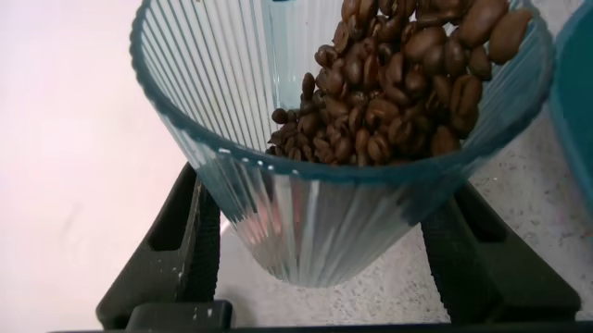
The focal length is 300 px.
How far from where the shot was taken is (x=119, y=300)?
0.065 metres

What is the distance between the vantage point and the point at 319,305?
0.323 m

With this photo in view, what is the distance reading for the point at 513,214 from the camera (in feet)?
0.707

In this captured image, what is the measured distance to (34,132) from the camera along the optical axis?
13.50 inches

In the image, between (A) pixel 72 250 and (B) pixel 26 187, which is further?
(A) pixel 72 250

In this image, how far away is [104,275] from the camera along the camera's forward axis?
516 mm

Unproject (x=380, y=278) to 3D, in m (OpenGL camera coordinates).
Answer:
(0.084, -0.106, -0.278)

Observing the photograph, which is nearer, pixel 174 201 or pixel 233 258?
pixel 174 201

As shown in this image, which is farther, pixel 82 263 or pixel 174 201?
pixel 82 263

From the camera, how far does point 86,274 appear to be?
1.650 feet

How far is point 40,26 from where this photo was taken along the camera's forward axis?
0.917 ft

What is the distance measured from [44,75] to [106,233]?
24.8cm

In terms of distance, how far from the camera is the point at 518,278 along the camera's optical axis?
6.7cm

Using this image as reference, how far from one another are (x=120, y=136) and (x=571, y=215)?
436 millimetres

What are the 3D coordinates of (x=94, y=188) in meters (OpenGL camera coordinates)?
(-0.265, -0.031, -0.401)

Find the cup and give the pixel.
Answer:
[323, 139]

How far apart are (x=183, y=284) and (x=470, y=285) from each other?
7.0 cm
